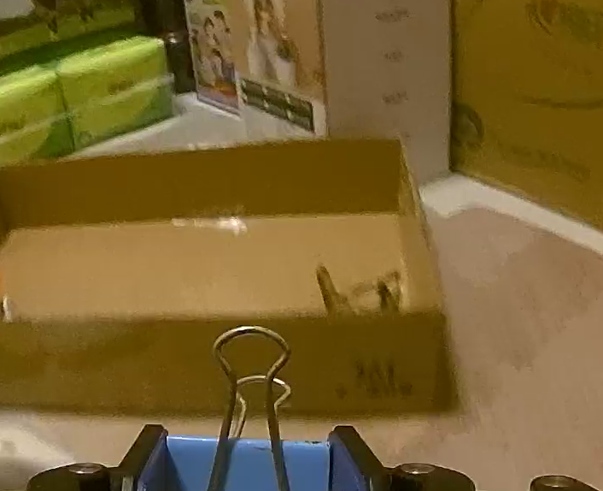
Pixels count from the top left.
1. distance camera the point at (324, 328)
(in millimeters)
284 millimeters
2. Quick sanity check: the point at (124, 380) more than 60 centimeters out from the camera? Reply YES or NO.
NO
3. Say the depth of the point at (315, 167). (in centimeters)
47.0 centimeters
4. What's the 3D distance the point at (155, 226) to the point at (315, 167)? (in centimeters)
13.3 centimeters
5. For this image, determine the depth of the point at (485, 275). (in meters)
0.413 meters
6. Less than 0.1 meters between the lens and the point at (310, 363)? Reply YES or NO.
NO
